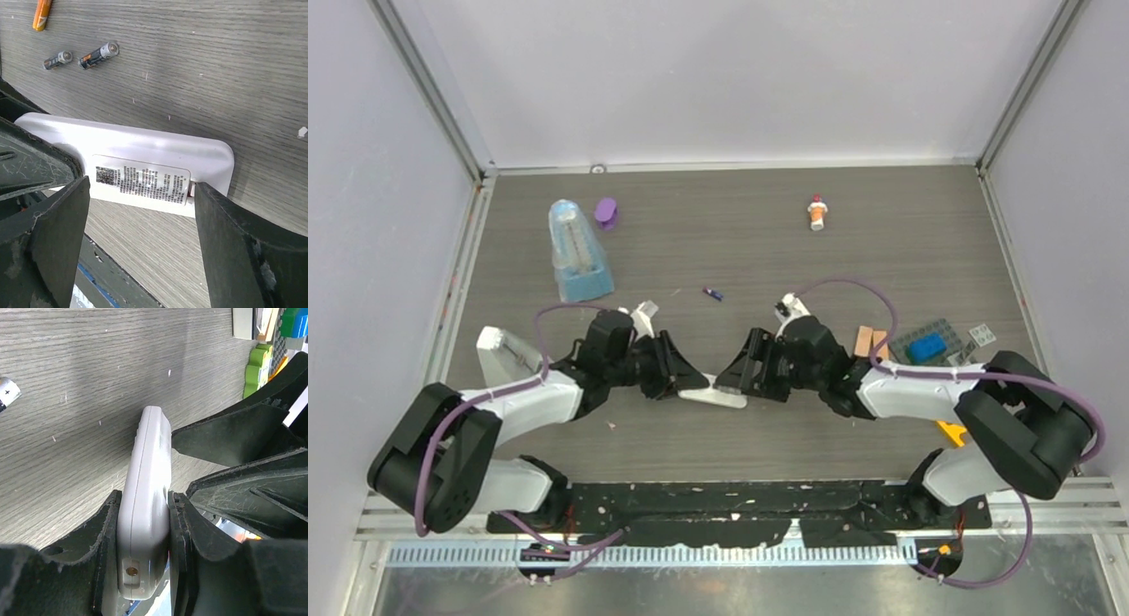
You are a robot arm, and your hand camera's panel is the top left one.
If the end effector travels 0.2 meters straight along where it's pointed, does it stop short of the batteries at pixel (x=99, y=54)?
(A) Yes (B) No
B
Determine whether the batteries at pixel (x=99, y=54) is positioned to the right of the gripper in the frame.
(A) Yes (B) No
B
